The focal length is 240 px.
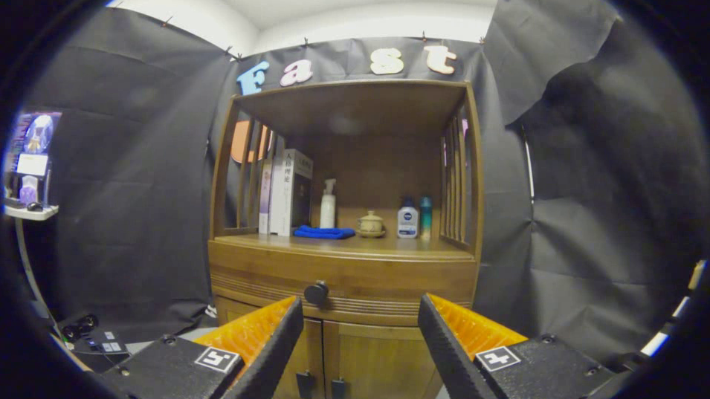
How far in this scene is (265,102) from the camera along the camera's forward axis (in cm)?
53.2

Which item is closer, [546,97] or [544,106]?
[546,97]

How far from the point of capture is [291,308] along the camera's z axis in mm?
123

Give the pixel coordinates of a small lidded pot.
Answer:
(371, 225)

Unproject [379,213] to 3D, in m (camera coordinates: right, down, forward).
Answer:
(0.077, 0.051, 0.754)

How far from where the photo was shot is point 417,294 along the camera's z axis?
372 mm

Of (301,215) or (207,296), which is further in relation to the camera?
(207,296)

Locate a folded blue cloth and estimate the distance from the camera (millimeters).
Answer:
[323, 232], 630 millimeters

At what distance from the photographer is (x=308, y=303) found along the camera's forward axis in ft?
1.322

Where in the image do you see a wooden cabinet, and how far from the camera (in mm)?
(341,351), 380 mm

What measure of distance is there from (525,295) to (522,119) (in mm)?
912

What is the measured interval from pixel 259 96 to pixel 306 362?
711 mm

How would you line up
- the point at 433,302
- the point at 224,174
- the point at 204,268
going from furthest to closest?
the point at 204,268 → the point at 224,174 → the point at 433,302

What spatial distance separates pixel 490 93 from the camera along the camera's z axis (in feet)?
3.112

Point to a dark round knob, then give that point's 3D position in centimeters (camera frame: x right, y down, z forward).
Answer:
(316, 293), at (-6.5, 17.8, 36.3)

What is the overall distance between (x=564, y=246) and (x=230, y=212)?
1610 millimetres

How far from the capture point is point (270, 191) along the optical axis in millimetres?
646

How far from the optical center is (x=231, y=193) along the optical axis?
1232mm

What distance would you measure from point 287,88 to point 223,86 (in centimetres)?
118.7

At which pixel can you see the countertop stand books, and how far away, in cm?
(285, 190), 63.5 cm

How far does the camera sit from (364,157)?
77.4cm

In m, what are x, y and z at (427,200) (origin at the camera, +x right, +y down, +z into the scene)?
(0.217, 0.002, 0.702)
